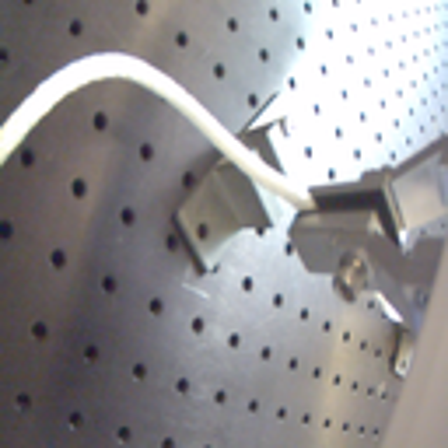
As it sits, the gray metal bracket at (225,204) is 0.028 metres tall.
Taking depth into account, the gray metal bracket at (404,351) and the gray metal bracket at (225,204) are 0.215 metres apart.
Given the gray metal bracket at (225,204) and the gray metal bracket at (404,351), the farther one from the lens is the gray metal bracket at (404,351).
